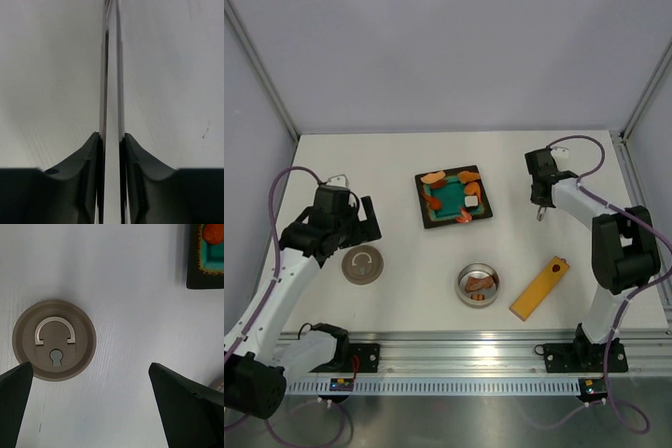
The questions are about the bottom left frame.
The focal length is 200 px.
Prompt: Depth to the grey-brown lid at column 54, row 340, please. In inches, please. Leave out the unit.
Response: 10.7

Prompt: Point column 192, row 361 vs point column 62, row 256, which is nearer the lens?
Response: point column 62, row 256

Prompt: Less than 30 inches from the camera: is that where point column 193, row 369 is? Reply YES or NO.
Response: YES.

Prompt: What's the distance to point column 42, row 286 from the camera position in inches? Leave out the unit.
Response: 10.8

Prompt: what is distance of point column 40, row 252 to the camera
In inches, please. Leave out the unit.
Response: 10.5

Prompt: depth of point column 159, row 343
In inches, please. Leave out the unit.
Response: 13.0

